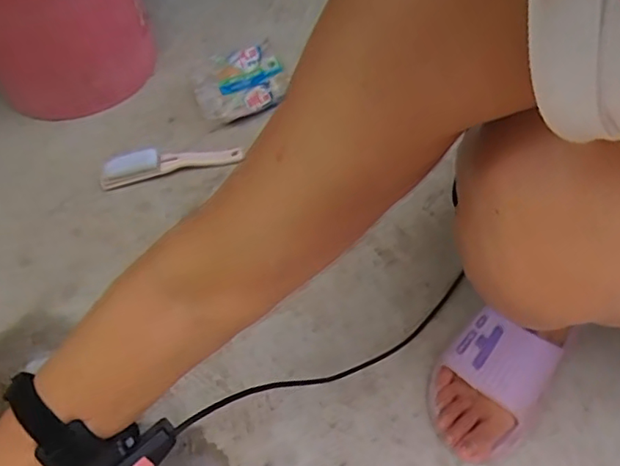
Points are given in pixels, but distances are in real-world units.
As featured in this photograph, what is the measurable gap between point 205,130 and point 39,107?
0.37 metres

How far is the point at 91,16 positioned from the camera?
2.910 ft

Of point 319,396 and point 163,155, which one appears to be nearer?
point 319,396

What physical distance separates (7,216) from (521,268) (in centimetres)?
79.0

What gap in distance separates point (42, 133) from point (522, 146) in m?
0.87

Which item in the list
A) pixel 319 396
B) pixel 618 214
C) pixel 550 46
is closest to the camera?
pixel 550 46

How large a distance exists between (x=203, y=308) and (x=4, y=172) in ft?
2.24

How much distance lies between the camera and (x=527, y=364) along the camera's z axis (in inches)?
21.83

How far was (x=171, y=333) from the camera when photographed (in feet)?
1.11

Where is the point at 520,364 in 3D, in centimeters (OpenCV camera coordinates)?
(21.3, 13.3, 55.4)

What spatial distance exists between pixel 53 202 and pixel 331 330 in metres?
0.47

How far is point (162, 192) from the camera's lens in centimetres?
83.3

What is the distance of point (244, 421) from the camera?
603mm

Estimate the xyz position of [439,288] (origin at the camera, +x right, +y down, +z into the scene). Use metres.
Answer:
(0.162, 0.070, 0.692)

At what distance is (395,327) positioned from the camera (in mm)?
670

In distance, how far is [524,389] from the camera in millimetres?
549

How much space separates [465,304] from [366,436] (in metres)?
0.20

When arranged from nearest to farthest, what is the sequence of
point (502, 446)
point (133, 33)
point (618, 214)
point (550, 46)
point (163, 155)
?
point (550, 46) < point (618, 214) < point (502, 446) < point (163, 155) < point (133, 33)

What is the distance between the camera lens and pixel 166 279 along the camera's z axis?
31.9 centimetres

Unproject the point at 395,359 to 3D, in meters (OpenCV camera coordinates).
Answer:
(0.098, 0.146, 0.634)

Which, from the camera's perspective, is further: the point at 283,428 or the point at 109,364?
the point at 283,428

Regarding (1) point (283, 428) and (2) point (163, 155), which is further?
(2) point (163, 155)

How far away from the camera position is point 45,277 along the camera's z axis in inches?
29.45
